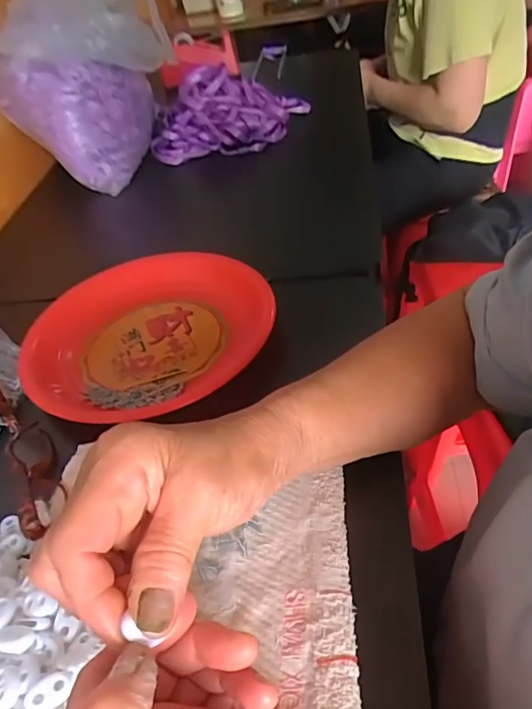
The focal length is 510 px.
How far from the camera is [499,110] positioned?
1088 mm

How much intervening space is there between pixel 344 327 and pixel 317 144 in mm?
517

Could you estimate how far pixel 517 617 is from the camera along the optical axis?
228mm

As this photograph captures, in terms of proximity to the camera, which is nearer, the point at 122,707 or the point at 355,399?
the point at 122,707

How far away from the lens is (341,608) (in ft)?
0.884

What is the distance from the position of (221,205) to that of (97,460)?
730 millimetres

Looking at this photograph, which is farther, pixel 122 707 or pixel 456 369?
pixel 456 369

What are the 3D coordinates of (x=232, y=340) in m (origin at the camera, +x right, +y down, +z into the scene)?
(-0.029, -0.011, 0.475)

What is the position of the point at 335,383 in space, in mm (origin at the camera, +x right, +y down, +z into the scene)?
(42, 18, 303)

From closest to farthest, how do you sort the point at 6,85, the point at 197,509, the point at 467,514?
1. the point at 197,509
2. the point at 6,85
3. the point at 467,514

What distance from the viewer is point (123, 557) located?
0.237 m

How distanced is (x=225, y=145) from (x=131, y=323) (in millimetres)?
387

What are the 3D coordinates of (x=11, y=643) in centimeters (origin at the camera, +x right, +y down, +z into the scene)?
(-13.6, 15.4, 26.6)

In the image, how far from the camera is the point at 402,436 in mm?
325

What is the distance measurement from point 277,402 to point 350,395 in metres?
0.052

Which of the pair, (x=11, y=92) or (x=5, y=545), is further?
(x=11, y=92)

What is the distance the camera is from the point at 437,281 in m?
0.965

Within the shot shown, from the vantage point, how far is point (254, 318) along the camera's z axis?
47.7cm

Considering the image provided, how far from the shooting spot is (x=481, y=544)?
28.5 cm

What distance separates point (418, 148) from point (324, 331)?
0.725m

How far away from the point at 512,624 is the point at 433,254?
0.841 metres

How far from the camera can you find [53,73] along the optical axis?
0.703 metres

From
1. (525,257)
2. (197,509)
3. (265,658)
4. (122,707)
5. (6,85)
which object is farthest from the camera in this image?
(6,85)
